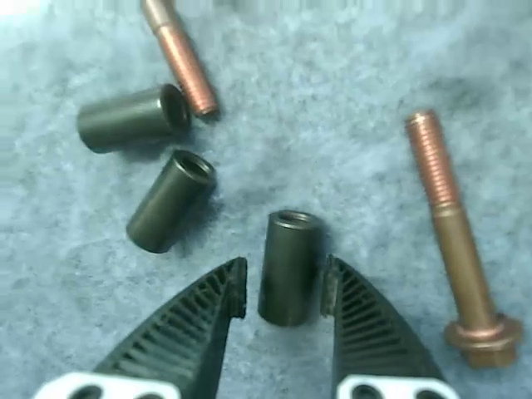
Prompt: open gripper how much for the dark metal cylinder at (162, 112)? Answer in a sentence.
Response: The real-world width of the dark metal cylinder at (162, 112) is close to 1.6 cm.

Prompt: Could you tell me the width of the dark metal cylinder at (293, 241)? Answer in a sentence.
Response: The real width of the dark metal cylinder at (293, 241) is roughly 1.7 cm.

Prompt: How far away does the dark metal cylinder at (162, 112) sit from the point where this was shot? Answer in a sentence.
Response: The dark metal cylinder at (162, 112) lies at roughly 11.7 cm from the camera.

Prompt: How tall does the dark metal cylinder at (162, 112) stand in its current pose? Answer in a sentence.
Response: In this pose, the height of the dark metal cylinder at (162, 112) is 1.5 cm.

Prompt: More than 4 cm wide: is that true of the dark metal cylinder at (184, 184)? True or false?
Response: false

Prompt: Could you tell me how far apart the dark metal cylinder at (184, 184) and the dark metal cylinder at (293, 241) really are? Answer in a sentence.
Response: A string stretched from the dark metal cylinder at (184, 184) to the dark metal cylinder at (293, 241) would measure 4.0 cm.

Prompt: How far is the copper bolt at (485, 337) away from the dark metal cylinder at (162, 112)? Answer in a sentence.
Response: A straight line from the copper bolt at (485, 337) to the dark metal cylinder at (162, 112) would be 11.5 cm long.

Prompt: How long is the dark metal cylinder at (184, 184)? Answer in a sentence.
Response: Taking its longest dimension, the dark metal cylinder at (184, 184) measures about 3.7 cm.

